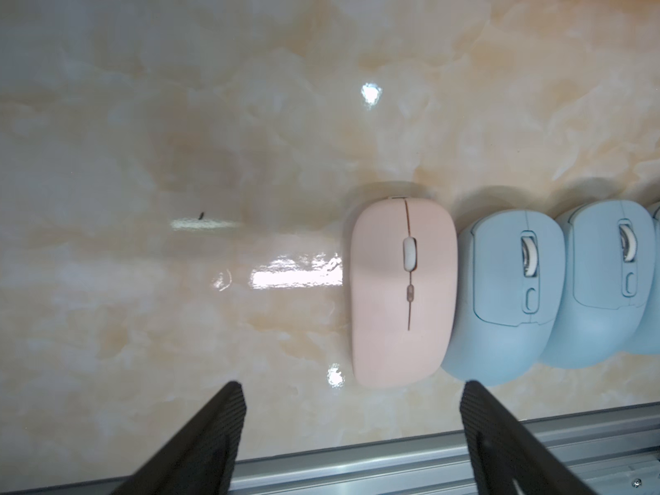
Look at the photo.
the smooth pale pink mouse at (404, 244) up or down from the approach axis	up
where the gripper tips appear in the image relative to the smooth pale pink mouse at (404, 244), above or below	below
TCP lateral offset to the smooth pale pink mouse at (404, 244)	right: 2.4 cm
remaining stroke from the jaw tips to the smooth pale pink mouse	5.9 cm
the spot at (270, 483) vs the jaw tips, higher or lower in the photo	lower
